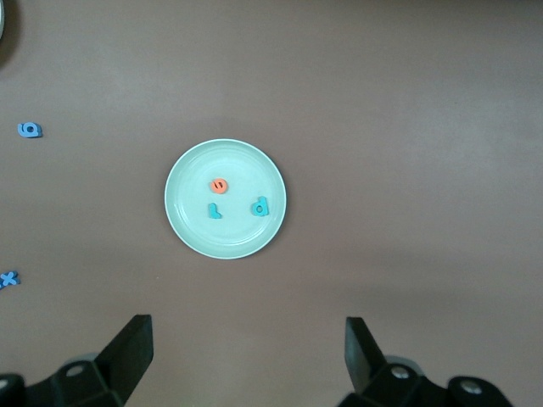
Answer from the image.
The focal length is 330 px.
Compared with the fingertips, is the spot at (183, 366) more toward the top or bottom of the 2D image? bottom
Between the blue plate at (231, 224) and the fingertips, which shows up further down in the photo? the fingertips
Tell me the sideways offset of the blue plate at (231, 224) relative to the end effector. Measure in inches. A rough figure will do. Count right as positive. -2
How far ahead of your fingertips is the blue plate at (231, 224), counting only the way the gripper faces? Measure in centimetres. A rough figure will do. 40
